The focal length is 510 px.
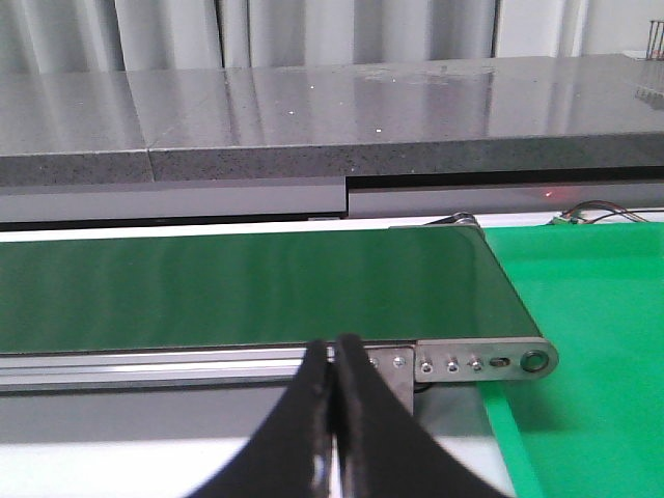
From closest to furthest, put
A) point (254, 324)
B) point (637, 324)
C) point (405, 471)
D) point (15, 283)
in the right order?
point (405, 471) < point (254, 324) < point (15, 283) < point (637, 324)

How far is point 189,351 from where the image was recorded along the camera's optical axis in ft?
0.98

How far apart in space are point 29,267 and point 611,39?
3.801ft

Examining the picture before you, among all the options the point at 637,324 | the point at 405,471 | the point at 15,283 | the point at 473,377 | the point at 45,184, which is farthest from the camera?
the point at 45,184

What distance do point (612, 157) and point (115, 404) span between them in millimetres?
548

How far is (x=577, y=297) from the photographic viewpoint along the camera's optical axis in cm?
44.1

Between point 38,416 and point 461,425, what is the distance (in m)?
0.28

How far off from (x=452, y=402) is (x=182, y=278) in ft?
0.68

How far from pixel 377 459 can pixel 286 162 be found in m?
0.53

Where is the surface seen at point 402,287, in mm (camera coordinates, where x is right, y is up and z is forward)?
(50, -35, 348)

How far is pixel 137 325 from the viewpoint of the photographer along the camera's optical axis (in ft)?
1.05

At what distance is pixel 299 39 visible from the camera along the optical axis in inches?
46.76

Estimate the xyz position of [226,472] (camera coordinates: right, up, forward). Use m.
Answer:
(-0.013, -0.030, 0.066)

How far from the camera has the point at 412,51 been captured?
45.57 inches

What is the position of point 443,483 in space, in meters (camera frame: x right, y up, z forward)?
(0.014, -0.030, 0.062)

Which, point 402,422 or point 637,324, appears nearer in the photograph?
point 402,422

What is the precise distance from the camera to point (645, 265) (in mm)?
483

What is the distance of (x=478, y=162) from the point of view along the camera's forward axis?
575 mm

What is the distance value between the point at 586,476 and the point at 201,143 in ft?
1.59

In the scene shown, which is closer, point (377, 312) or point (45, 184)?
point (377, 312)

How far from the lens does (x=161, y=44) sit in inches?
46.84

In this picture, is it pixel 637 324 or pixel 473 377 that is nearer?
pixel 473 377

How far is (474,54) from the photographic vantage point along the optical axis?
3.724ft
